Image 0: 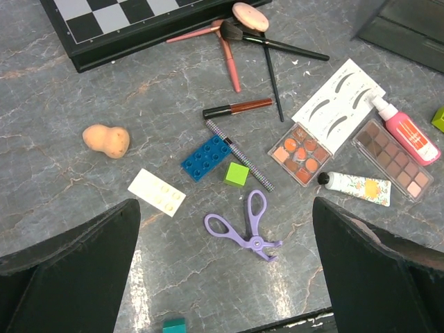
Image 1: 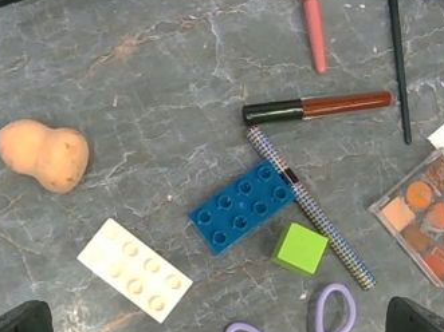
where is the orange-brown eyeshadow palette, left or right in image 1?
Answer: right
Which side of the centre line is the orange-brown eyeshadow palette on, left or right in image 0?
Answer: right
